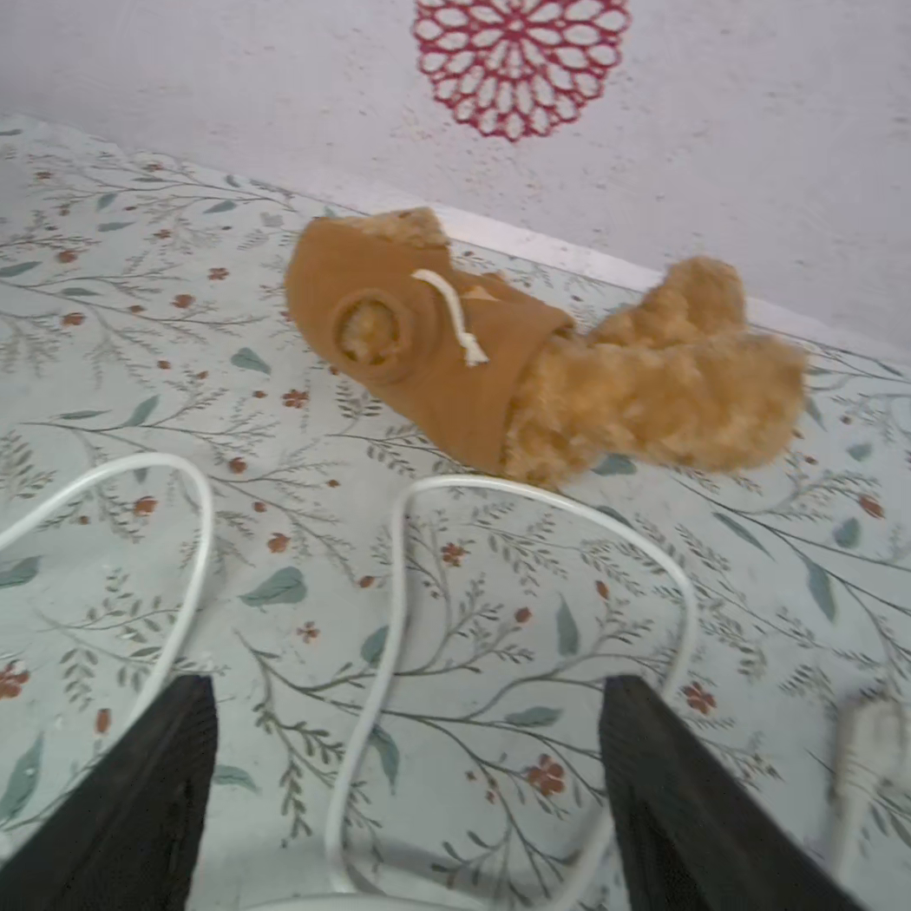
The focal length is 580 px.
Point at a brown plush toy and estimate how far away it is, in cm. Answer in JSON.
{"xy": [678, 388], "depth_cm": 28.3}
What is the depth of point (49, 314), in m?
0.415
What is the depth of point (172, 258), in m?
0.475
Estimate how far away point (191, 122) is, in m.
0.591
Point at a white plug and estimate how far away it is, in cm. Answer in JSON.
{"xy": [886, 743], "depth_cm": 26.7}
